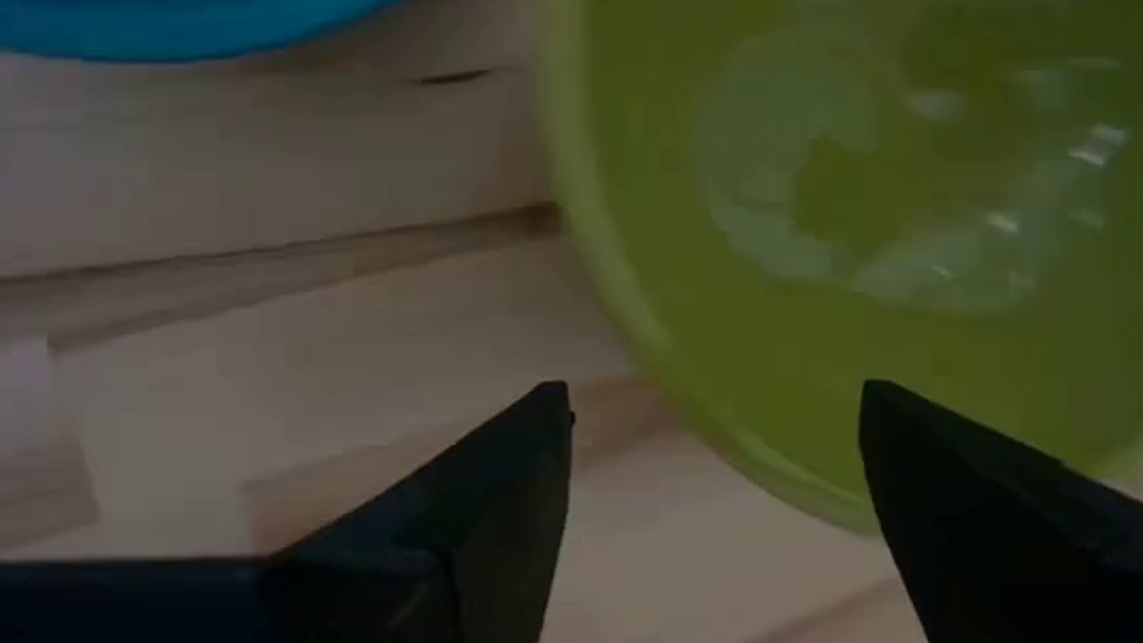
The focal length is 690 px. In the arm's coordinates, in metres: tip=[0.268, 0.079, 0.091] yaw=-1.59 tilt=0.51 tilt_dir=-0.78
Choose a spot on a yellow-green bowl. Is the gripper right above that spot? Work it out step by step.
Yellow-green bowl: at (1031, 120)
Spot straight below the gripper: (675, 392)
Error right in the image ≈ 0.119 m
Error up in the image ≈ 0.068 m
Image right, in the arm's axes = (cos(yaw), sin(yaw)) = (cos(-1.59), sin(-1.59)) = (-0.019, -1.000)
Image up, in the arm's axes = (-sin(yaw), cos(yaw)) = (1.000, -0.019)
Move = error right × image right + error up × image up = 0.119 × (-0.019, -1.000) + 0.068 × (1.000, -0.019) = (0.066, -0.120) m
Target = tip + move = (0.268, 0.079) + (0.066, -0.120) = (0.334, -0.041) m
Length of the move = √(0.066² + (-0.120)²) = 0.137 m
Lined up (within 0.02 m)? 0.137 ≥ 0.02, so no
